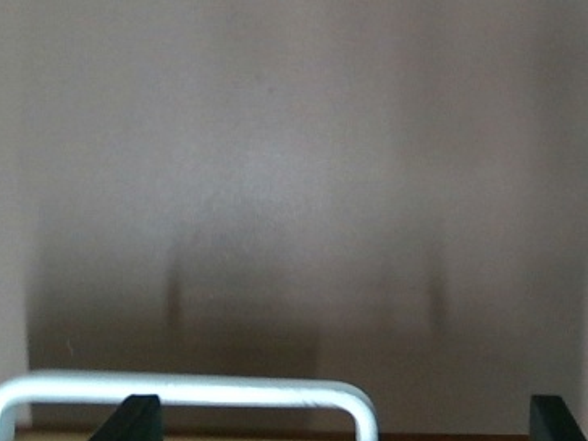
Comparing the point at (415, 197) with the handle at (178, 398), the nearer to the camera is the handle at (178, 398).
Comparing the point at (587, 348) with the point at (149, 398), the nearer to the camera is the point at (149, 398).
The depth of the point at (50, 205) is 422 mm.
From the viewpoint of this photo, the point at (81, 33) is 402 mm away.
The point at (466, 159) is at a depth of 379 mm.
